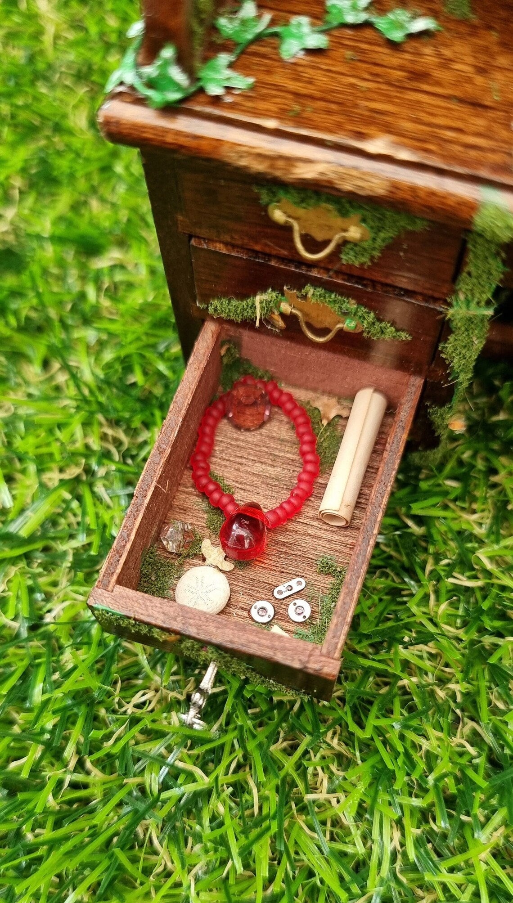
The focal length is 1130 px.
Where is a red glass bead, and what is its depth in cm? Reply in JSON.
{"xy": [245, 533], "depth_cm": 14.7}
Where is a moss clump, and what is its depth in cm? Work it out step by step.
Pixel: (274, 305)
Edge pixels: (209, 312), (406, 332)
Span in pixels = sqrt((406 - 209)^2 + (332 - 312)^2) = 198 px
Actual span: about 2.5 cm
Distance from the camera = focal length * actual span / span in pixels = 1130 * 2.5 / 198 = 14.3 cm
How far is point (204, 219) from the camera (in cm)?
13.6
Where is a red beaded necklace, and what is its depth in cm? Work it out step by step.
Pixel: (250, 514)
Edge pixels: (239, 559), (270, 380)
Span in pixels = sqrt((270 - 239)^2 + (559 - 380)^2) = 182 px
Actual span: about 2.4 cm
Distance from the camera = focal length * actual span / span in pixels = 1130 * 2.4 / 182 = 14.9 cm
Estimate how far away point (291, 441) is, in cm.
15.9
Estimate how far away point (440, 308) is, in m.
0.135
